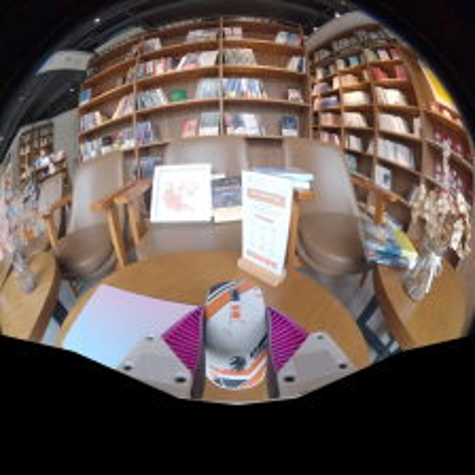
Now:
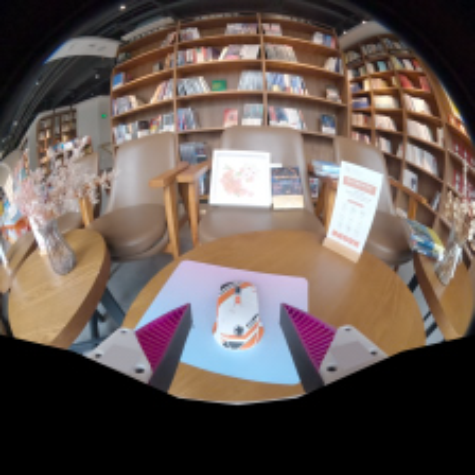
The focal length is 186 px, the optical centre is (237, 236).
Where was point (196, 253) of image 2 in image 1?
[114, 277]
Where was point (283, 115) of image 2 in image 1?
[240, 121]
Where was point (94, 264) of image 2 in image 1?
[46, 285]
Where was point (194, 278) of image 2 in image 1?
[104, 302]
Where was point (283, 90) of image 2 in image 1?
[240, 95]
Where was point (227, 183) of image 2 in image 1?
[169, 199]
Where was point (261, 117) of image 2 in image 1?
[218, 125]
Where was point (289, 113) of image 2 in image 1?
[246, 118]
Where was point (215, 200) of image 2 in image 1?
[156, 217]
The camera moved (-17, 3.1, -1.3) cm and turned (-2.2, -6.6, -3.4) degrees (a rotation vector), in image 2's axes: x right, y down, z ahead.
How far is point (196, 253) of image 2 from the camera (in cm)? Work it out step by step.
In image 1: (114, 277)
Lens distortion: too large to triangulate
Depth by eye ~ 41.7 cm
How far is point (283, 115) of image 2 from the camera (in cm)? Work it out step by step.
In image 1: (240, 121)
Lens distortion: too large to triangulate
Depth by eye ~ 141.7 cm
